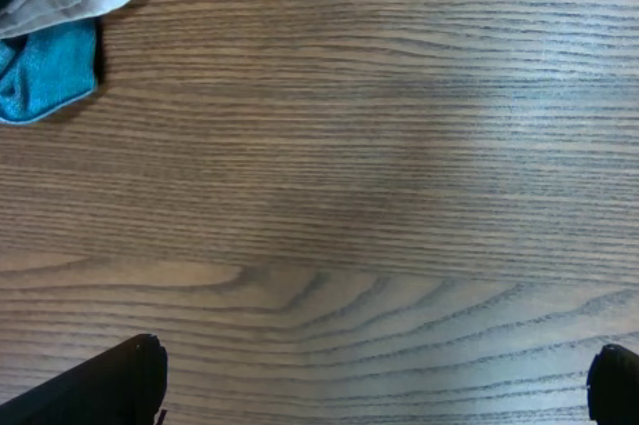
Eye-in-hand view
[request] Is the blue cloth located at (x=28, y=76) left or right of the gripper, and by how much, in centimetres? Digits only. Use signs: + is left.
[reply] 15.9
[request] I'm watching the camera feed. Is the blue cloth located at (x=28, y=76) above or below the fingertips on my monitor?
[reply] above
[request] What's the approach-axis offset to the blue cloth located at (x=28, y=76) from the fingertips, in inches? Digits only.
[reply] 5.3
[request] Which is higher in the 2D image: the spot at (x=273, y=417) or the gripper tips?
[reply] the gripper tips
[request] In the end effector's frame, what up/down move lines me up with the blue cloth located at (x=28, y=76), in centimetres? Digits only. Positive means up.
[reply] 3.5
